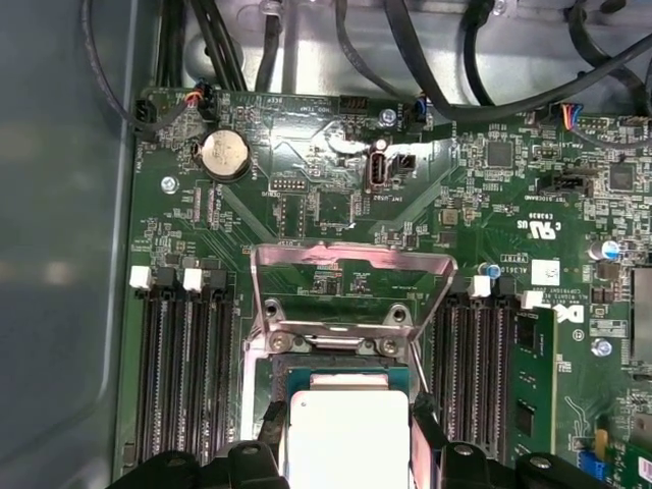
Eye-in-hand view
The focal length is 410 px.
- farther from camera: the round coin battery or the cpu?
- The round coin battery
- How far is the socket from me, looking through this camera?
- Approx. 16.3 cm
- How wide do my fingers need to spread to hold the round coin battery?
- Approx. 2.1 cm
